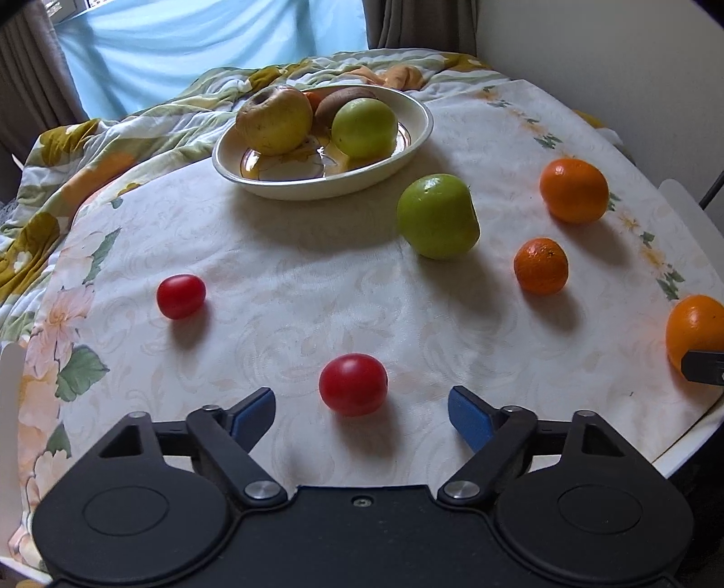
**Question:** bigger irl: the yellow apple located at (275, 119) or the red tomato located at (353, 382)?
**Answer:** The yellow apple.

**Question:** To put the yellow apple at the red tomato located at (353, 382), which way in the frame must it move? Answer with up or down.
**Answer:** Down.

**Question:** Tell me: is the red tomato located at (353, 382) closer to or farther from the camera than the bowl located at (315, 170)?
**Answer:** Closer.

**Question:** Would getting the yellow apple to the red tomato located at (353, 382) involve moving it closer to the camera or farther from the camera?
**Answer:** Closer.

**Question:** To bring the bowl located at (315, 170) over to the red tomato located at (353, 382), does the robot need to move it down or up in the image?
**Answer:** Down.

